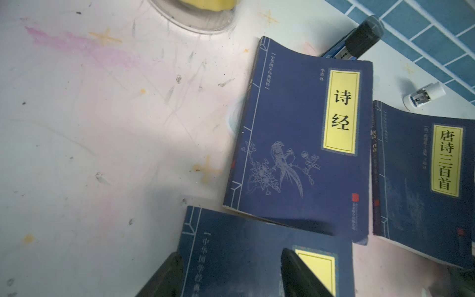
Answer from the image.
**Is the cover at pixel (299, 175) less than 50 millimetres away from the gripper tips or not?**
No.

